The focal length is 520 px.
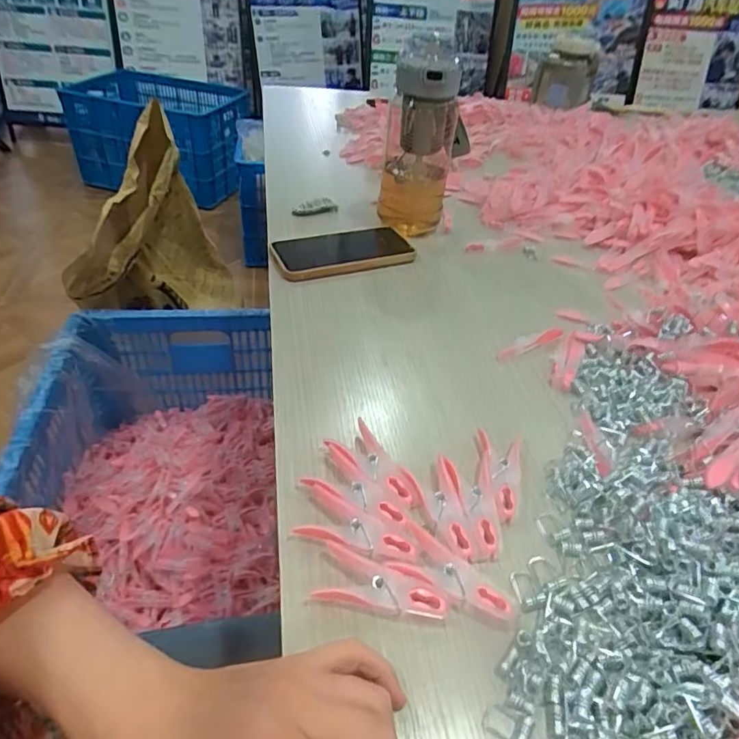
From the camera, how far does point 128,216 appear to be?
3.927 ft

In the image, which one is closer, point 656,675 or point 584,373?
point 656,675

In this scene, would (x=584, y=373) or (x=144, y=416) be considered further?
(x=144, y=416)

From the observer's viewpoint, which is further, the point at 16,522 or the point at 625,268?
the point at 625,268

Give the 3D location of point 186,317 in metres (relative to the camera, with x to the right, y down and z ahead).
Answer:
(-0.369, -0.105, 1.052)

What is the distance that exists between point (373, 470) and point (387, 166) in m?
0.407

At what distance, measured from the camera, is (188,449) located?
3.283ft

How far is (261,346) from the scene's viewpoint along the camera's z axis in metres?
1.118

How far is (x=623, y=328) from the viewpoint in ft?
1.678

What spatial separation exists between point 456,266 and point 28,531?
1.542ft

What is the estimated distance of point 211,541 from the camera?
33.40 inches

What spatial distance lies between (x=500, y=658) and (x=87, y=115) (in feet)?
8.489

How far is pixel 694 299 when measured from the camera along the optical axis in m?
0.503

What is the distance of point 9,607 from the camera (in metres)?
0.270

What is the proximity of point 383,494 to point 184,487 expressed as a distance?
0.647 metres

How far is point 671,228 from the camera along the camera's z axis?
0.640m

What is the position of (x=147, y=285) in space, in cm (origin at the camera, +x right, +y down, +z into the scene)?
(-53.9, -20.5, 127.1)

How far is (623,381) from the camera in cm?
46.0

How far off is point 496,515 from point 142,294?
1.167 metres

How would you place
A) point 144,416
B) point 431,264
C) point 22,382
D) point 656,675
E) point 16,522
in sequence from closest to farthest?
1. point 656,675
2. point 16,522
3. point 431,264
4. point 22,382
5. point 144,416

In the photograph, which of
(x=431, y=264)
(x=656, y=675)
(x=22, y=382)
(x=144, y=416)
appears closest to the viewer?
(x=656, y=675)

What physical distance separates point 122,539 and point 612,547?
737 millimetres

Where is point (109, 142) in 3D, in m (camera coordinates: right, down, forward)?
(-1.096, -0.957, 2.202)
